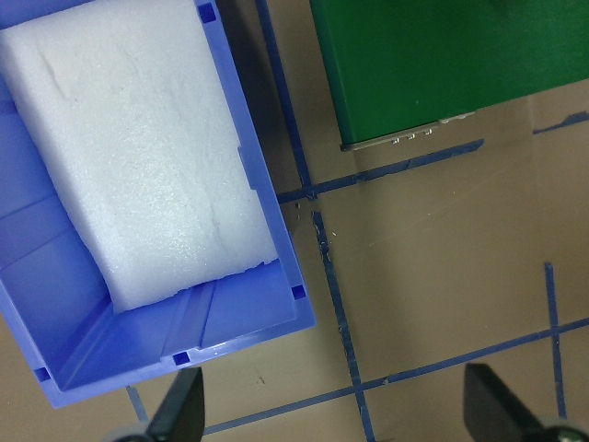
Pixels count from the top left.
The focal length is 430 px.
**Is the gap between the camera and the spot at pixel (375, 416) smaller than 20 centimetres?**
No.

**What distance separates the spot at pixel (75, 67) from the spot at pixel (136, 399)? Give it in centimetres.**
~34.0 centimetres.

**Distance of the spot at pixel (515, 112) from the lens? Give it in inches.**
~16.7 inches.

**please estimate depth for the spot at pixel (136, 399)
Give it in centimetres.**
~46.3 centimetres.

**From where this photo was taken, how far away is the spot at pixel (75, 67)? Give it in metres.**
~0.347 metres.

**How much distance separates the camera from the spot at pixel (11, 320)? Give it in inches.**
~11.4 inches.

